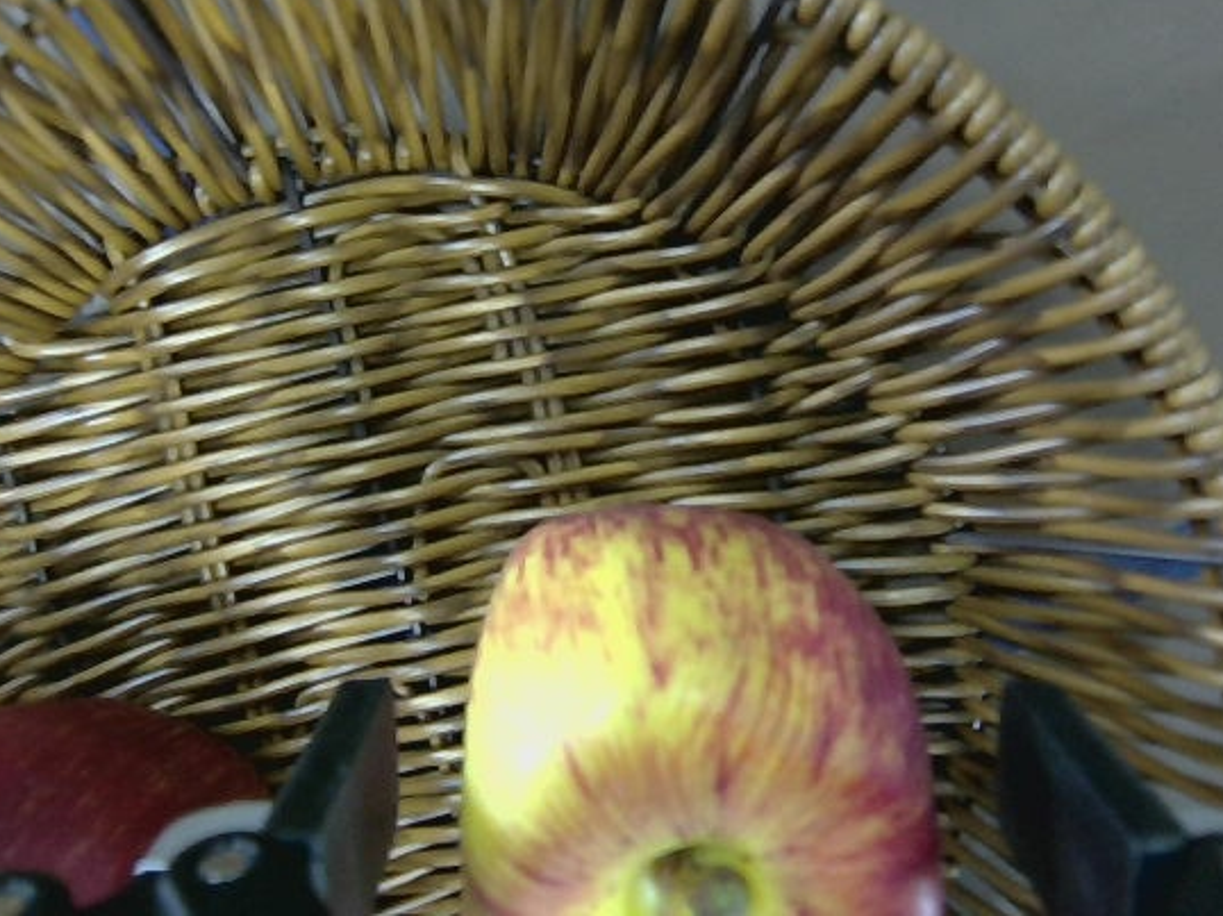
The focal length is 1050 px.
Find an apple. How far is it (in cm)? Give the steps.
Location: (694, 737)
Edges: (469, 711), (917, 711)
Size in the image = 917 - 469 = 448 px
Actual size ~ 5.4 cm
Distance = focal length * actual size / size in the image = 1050 * 5.4 / 448 = 12.7 cm
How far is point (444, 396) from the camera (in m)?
0.179
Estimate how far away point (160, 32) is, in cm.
15.2
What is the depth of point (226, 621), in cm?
18.4
